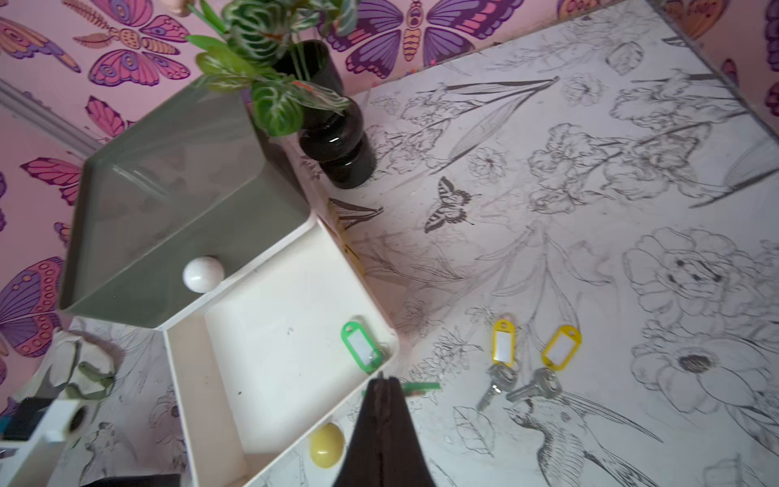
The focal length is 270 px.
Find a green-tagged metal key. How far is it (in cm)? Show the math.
Position in the image: (362, 346)
Opposite edges: (345, 324), (377, 368)
Apparent span = √((377 - 345)² + (368 - 324)²) = 54 px
Actual span ≈ 4.9 cm
Distance = focal length × actual span / apparent span = 270 × 4.9 / 54 = 24.5 cm
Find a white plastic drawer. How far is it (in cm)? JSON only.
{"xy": [273, 338], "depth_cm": 29.8}
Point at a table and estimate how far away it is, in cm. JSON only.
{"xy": [590, 190], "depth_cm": 34.5}
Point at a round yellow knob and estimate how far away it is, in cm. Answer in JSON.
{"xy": [326, 444], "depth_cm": 21.8}
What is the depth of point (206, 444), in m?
0.241
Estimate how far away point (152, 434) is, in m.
0.386
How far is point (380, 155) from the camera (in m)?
0.473
